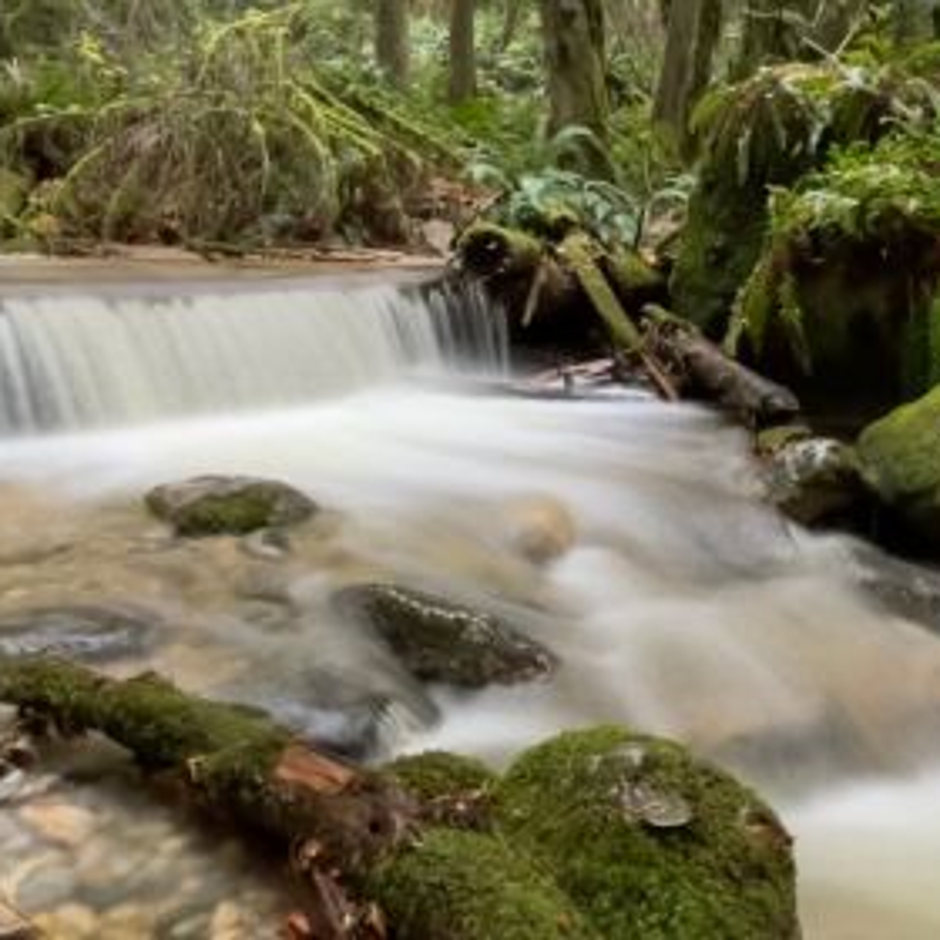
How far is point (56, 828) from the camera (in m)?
2.771
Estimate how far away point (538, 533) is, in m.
5.359
